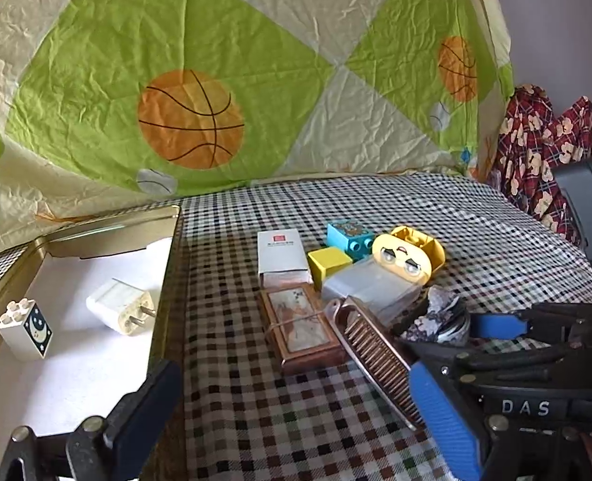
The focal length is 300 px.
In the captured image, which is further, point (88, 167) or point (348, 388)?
point (88, 167)

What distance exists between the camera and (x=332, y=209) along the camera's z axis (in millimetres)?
407

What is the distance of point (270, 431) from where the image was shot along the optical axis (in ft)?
0.434

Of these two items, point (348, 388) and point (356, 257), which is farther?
point (356, 257)

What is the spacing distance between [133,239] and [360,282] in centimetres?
24.4

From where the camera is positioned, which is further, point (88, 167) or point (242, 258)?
point (88, 167)

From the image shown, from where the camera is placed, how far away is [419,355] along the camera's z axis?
148 mm

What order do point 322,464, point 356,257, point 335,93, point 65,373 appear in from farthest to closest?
point 335,93 > point 356,257 > point 65,373 > point 322,464

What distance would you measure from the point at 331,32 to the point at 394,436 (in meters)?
0.523

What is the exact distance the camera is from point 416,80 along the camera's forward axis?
0.479m

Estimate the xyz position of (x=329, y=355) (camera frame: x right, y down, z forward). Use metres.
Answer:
(0.021, 0.069, 0.168)

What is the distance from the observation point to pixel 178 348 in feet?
0.548

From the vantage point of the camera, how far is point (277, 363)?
0.176 metres

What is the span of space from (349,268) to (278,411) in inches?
4.91

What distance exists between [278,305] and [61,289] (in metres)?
0.234

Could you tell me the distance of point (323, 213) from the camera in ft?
1.289

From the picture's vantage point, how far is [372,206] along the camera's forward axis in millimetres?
421

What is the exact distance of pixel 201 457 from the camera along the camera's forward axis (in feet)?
0.377

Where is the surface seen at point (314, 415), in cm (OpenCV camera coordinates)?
(1.1, 9.7, 14.2)

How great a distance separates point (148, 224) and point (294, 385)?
0.748 ft

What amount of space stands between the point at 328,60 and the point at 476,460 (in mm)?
507

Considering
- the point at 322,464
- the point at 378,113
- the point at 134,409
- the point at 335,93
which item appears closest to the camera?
the point at 134,409

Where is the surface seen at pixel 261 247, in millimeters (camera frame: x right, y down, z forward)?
(-31, 6, 260)
